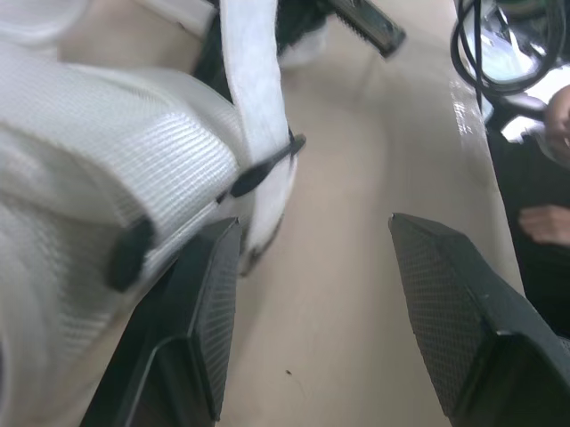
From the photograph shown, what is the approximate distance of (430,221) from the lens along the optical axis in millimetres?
92

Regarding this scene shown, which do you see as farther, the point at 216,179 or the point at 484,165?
the point at 484,165

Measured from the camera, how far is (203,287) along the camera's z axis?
6.4 cm

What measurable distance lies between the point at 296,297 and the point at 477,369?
9.3 cm

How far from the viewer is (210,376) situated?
2.55 inches

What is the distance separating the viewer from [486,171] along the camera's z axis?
0.267 m

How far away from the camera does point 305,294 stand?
149 mm

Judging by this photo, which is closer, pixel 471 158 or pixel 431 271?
pixel 431 271

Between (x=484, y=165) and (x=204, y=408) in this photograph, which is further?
(x=484, y=165)

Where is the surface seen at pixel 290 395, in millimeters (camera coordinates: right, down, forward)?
(1, 64, 124)

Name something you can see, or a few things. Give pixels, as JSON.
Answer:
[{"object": "hanging white strap", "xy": [258, 116]}]

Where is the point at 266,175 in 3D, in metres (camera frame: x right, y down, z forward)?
(-0.007, -0.012, 0.109)

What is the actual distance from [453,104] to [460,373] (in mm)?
306

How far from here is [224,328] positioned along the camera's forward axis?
0.246ft

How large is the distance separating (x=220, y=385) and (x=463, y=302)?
0.049 metres

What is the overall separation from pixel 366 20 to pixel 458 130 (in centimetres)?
17.1

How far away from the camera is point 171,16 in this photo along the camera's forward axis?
0.682 ft

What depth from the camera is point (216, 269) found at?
0.071 metres
